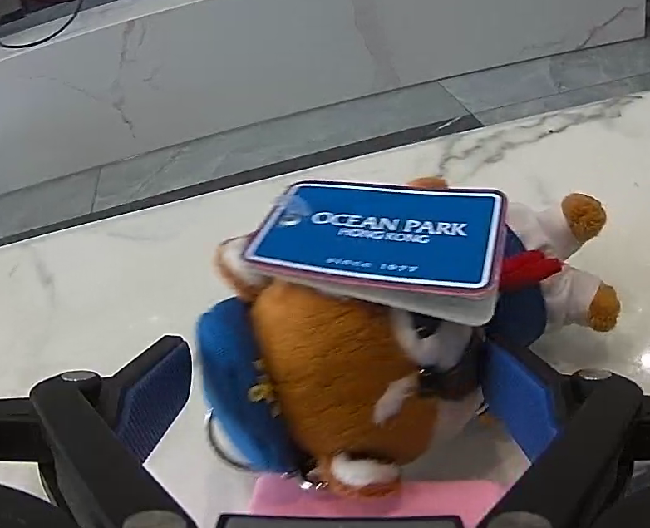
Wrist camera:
[request] Could you check if the spot at (209, 200) is closer to the camera than 8 in?
(1) Yes
(2) No
[reply] 2
[request] If you stretched a string from the spot at (240, 170) straight to the spot at (66, 80), how long would it be?
(1) 31.7 in
(2) 16.4 in
(3) 61.2 in
[reply] 2
[request] Distance from camera: which is greater, the spot at (66, 80) or the spot at (541, 417)?
(1) the spot at (541, 417)
(2) the spot at (66, 80)
[reply] 2
[request] please estimate depth for the spot at (240, 170)
(1) 81.9 in
(2) 46.8 in
[reply] 2
[request] Which one is less deep in the scene, the spot at (579, 281) or the spot at (65, 49)?
(1) the spot at (65, 49)
(2) the spot at (579, 281)
[reply] 2
[request] the depth at the spot at (1, 78)?
(1) 62.2 in
(2) 44.0 in
[reply] 2
